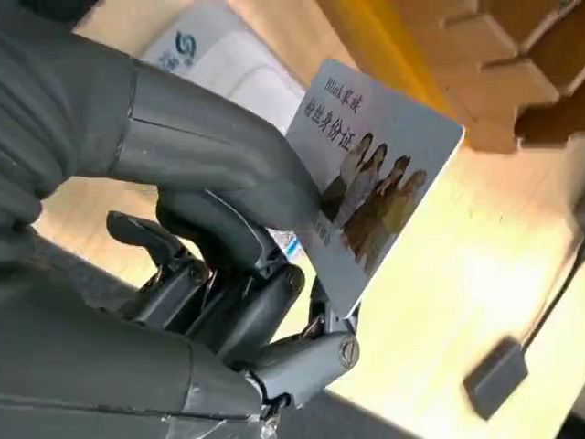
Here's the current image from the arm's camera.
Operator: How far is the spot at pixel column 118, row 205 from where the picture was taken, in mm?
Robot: 242mm.
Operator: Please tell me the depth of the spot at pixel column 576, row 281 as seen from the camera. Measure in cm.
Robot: 44.1cm.
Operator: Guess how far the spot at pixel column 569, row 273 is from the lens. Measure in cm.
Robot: 42.8cm.
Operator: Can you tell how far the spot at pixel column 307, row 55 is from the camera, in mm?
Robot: 274mm.
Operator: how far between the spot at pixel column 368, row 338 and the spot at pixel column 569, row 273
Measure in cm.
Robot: 27.8cm.
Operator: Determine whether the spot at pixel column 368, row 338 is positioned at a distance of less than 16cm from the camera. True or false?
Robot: False.
